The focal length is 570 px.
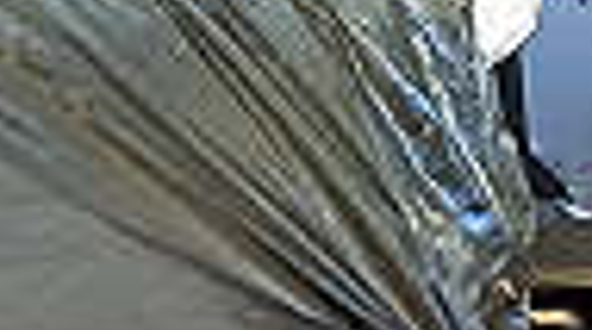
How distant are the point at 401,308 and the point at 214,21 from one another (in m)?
0.10

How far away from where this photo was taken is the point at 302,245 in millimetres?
131

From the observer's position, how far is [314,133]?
146 mm

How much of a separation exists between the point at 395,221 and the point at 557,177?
459 mm

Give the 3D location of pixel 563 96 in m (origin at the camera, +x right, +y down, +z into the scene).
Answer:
(0.275, -0.070, 0.549)

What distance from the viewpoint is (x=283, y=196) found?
137mm

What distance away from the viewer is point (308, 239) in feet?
0.43

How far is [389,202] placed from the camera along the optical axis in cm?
13.8

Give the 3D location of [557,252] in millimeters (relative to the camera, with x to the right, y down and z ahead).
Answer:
(116, 39, 239)

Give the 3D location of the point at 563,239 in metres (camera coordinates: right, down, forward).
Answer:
(0.118, 0.033, 0.237)

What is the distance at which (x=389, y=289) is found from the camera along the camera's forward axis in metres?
0.13

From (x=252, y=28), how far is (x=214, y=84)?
0.02 metres

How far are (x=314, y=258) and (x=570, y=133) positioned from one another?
49.9cm

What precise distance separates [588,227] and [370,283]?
152mm

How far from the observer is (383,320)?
12.6cm

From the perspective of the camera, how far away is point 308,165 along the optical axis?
0.466 feet

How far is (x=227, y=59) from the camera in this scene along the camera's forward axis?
0.523ft
